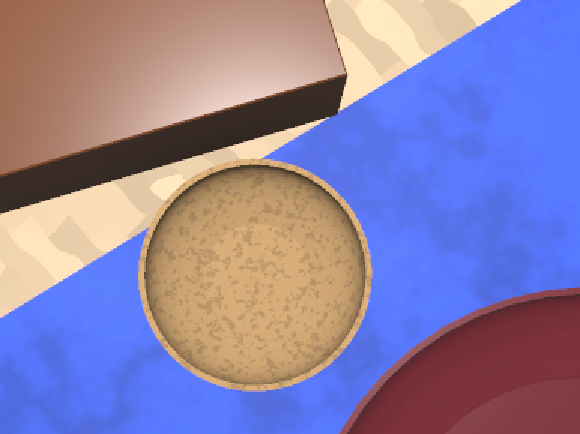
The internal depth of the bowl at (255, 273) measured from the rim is 2.9 centimetres.
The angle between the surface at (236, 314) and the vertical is 90 degrees.
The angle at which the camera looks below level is 83 degrees.
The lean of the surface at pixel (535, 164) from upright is 90 degrees.
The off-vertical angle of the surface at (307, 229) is 61 degrees.
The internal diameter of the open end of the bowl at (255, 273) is 10.5 centimetres.
